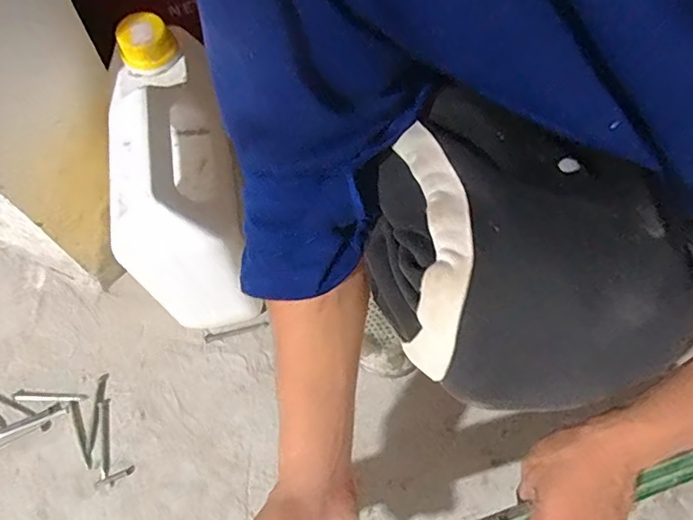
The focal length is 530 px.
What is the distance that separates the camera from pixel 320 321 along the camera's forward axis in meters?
0.352

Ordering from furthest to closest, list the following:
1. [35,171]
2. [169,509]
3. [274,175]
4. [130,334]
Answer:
1. [130,334]
2. [169,509]
3. [35,171]
4. [274,175]

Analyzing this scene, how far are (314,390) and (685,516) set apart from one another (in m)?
0.448

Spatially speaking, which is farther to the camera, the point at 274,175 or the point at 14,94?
the point at 14,94

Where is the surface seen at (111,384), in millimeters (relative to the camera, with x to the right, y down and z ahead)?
(-257, 136, 574)

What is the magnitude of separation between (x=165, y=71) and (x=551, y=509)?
0.458 meters

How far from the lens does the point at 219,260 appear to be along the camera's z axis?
42.3cm

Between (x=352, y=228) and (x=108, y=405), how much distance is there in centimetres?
38.8

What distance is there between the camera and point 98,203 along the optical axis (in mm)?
541

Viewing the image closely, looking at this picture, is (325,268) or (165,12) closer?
(325,268)

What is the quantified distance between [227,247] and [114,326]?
267 millimetres

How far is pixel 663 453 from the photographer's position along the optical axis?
374 mm

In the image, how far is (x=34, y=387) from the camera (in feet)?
1.869

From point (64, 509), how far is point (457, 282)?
50.5cm

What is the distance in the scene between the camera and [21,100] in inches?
16.36

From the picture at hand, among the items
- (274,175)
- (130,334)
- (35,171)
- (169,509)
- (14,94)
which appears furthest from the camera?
(130,334)

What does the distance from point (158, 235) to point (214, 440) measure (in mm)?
259

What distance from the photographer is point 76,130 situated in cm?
48.1

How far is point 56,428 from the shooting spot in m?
0.554

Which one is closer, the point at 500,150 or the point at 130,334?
the point at 500,150

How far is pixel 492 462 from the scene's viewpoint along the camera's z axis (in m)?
0.552

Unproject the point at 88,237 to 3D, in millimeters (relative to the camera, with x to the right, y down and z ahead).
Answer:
(-268, -23, 548)

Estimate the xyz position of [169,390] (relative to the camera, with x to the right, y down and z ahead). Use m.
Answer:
(-0.193, 0.143, 0.575)
